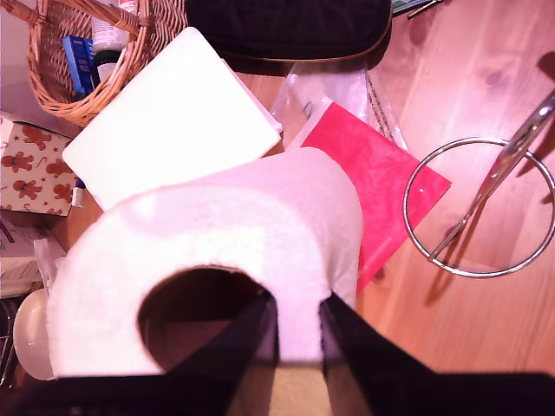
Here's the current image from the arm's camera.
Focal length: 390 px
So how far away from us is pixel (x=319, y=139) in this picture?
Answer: 45.0 centimetres
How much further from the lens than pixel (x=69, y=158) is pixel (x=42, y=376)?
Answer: 8.9 centimetres
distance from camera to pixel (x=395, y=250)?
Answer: 41.1 centimetres
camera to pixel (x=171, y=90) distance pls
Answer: 41.6 centimetres
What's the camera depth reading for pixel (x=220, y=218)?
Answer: 11.4 centimetres
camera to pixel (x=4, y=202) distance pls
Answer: 49.9 centimetres
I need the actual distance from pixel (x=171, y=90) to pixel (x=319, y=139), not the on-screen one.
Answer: 17.0 centimetres
